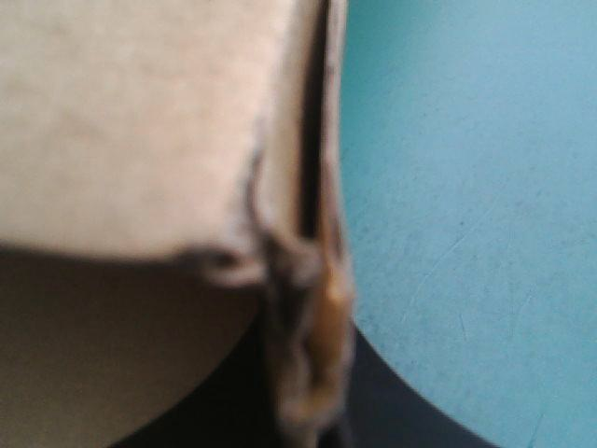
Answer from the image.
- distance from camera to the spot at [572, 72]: 31.1 centimetres
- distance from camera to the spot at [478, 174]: 27.5 centimetres
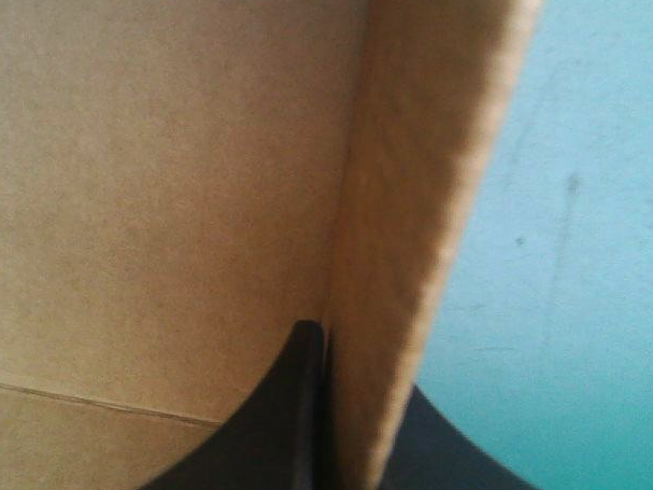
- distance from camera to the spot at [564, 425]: 27.3 centimetres
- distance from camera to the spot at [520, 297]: 26.7 centimetres
